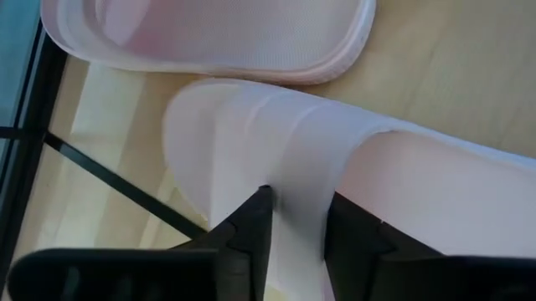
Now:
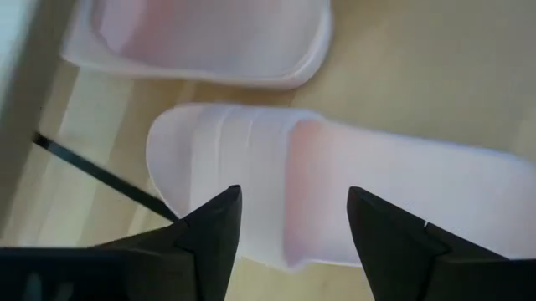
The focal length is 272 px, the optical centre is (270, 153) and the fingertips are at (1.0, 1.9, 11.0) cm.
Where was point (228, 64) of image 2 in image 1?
[246, 54]
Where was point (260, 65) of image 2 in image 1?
[285, 54]
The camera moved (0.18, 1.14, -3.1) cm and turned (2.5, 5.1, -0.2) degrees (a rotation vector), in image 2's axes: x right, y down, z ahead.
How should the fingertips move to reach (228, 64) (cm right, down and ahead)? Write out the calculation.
In image 1: (246, 54)
Lens distortion: small
Without the rotation = (246, 54) rotated by (-2.5, -5.1, 0.2) degrees = (222, 66)
Shift in x = 222 - 228 = -6 px, too small to triangulate
Depth ≈ 19.2 cm
Right of the camera = (x - centre x) × depth / focal length = (228 - 270) × 19.2 / 272 = -3.0 cm
Down from the camera = (y - centre y) × depth / focal length = (64 - 153) × 19.2 / 272 = -6.3 cm
From the fingertips = (right, down, depth) - fingertips = (-3.0, -6.3, 19.2) - (1.0, 1.9, 11.0) = (-4.0, -8.2, 8.2) cm
Between the fingers? no
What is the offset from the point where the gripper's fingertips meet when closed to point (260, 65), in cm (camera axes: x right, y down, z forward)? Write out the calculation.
In image 1: (285, 54)
Lens distortion: small
Without the rotation = (285, 54) rotated by (-2.5, -5.1, 0.2) degrees = (261, 67)
Shift in y = 67 - 65 = 2 px, too small to triangulate
Depth ≈ 18.0 cm
Right of the camera = (x - centre x) × depth / focal length = (260 - 270) × 18.0 / 272 = -0.7 cm
Down from the camera = (y - centre y) × depth / focal length = (65 - 153) × 18.0 / 272 = -5.8 cm
From the fingertips = (right, down, depth) - fingertips = (-0.7, -5.8, 18.0) - (1.0, 1.9, 11.0) = (-1.7, -7.7, 7.0) cm
Between the fingers? no
